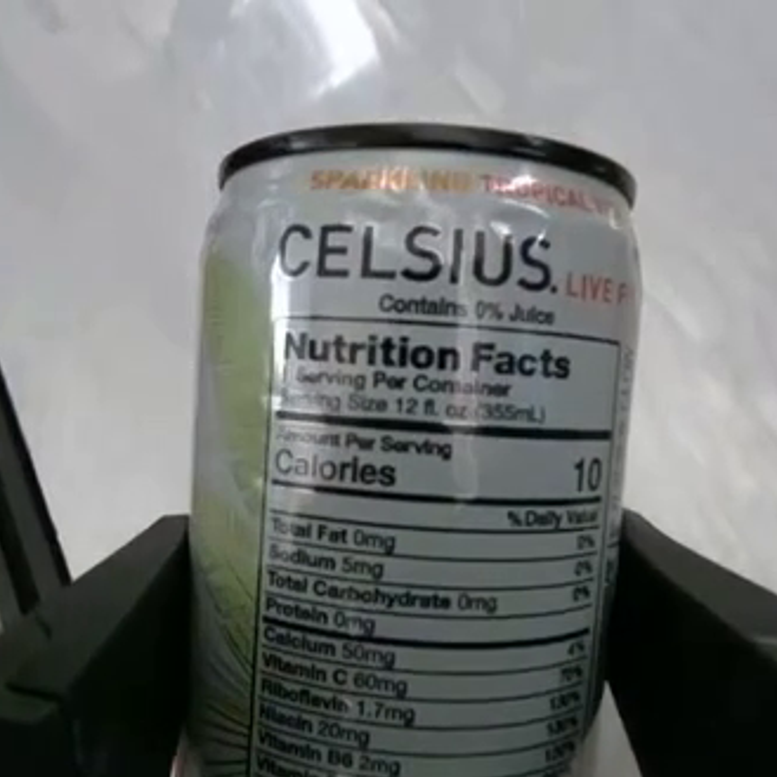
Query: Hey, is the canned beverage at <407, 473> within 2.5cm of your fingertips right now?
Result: no
